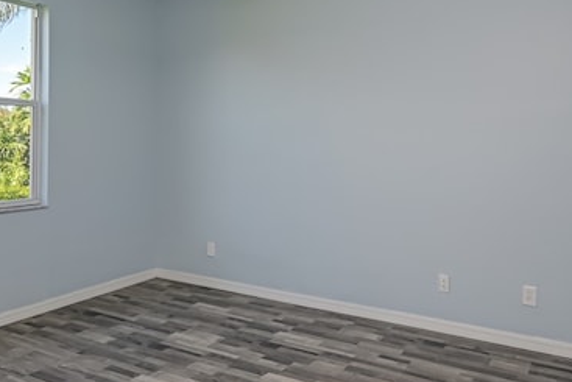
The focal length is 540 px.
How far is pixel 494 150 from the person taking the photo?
11.4 ft

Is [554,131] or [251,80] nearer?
[554,131]

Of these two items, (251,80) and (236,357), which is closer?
(236,357)

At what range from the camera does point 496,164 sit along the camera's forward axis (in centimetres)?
348

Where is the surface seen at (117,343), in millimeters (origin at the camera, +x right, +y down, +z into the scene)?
(-1073, 960, 3485)

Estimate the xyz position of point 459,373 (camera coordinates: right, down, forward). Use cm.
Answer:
(96, 100, 312)

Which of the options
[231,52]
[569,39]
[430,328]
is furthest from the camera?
[231,52]

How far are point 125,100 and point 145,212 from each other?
105 cm

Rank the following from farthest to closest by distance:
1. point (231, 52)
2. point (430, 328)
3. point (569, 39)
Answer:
point (231, 52) → point (430, 328) → point (569, 39)

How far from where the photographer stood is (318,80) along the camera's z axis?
13.4ft

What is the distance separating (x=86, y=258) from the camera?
173 inches

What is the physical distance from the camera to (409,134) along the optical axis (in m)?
3.75

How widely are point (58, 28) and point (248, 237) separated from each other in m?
2.25

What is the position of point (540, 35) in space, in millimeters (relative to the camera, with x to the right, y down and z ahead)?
(1560, -963, 3263)

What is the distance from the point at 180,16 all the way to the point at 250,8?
0.77 m

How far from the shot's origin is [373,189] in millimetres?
3926

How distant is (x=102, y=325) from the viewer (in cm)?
382

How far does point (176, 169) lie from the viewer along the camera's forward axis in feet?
16.0

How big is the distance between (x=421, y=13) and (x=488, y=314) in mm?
2049

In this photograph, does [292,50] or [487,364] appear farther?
[292,50]

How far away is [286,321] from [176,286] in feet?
4.22

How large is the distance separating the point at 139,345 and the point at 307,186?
5.46 feet

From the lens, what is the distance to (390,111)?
3807 mm
